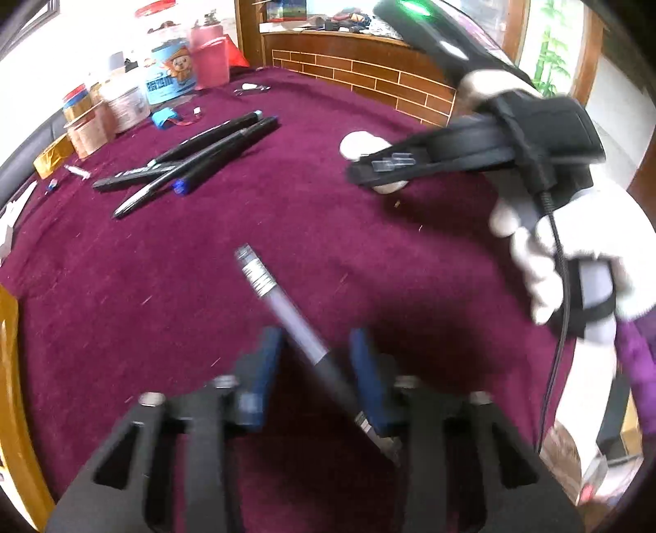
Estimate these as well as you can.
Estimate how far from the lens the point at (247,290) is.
~0.143 m
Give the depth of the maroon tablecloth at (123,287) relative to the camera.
~0.141 m
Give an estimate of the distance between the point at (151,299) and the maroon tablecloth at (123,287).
~0.031 m
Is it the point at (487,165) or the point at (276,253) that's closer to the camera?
the point at (487,165)
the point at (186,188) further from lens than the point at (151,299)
yep
